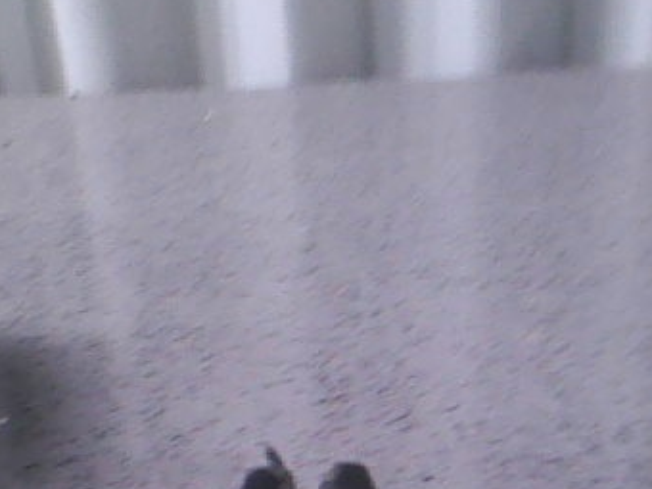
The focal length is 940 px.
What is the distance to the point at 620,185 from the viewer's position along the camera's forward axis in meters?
0.448

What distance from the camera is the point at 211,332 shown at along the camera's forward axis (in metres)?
0.338

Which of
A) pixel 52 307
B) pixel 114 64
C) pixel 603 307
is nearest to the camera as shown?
pixel 603 307

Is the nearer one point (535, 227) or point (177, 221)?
point (535, 227)

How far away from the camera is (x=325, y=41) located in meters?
0.650

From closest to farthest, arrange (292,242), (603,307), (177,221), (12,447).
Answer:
(12,447), (603,307), (292,242), (177,221)

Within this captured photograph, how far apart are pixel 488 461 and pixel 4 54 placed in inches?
21.30

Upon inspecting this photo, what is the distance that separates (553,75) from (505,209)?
0.236m

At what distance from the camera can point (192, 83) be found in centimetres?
67.3

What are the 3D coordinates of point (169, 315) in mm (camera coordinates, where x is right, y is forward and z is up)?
(-59, 352, -27)

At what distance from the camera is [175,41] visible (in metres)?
0.662

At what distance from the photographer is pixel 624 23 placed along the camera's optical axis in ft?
2.045

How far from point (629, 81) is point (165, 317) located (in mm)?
381

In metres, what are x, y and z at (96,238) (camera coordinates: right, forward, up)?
(-0.105, 0.426, 0.003)

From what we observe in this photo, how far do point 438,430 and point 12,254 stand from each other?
0.746 ft

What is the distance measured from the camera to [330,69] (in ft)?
2.165

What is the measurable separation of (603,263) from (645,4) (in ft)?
0.994

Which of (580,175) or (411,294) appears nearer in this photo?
(411,294)

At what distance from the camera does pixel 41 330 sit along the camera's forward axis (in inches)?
13.64

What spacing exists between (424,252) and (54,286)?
153 mm

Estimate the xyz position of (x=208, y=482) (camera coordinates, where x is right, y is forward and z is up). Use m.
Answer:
(-0.033, 0.258, -0.066)

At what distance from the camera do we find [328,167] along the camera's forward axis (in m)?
0.495

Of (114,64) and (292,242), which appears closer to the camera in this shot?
(292,242)
